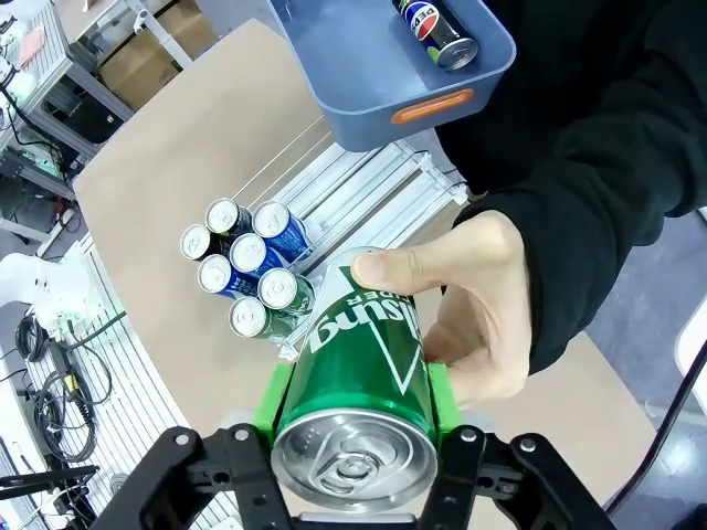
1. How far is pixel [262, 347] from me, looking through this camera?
24.5 inches
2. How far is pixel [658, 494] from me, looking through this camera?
43.7 inches
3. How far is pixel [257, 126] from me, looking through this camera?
27.7 inches
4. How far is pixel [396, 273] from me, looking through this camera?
7.1 inches
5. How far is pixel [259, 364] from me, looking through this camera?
24.3 inches
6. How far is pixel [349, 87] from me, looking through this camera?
15.7 inches
